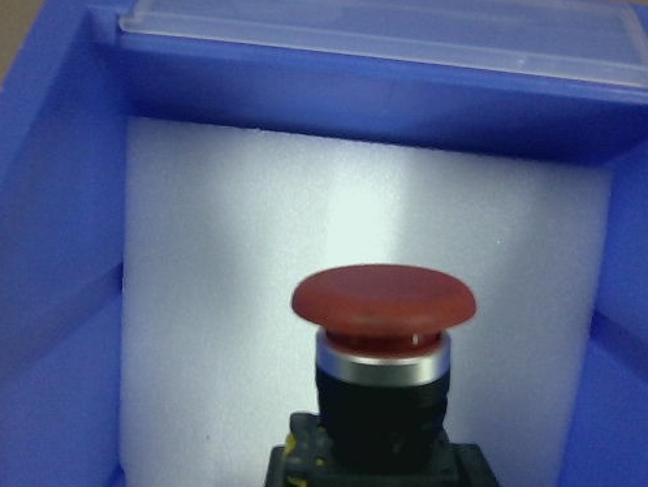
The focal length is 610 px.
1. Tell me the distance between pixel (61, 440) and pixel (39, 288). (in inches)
Approx. 2.1 in.
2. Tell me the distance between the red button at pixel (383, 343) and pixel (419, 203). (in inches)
Approx. 3.9 in.
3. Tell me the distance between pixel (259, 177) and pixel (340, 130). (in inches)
Approx. 1.3 in.
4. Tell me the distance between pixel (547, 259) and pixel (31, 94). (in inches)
Approx. 6.9 in.
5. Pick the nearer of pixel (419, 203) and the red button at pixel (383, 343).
The red button at pixel (383, 343).
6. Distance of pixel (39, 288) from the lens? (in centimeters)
Approx. 15.6 cm.
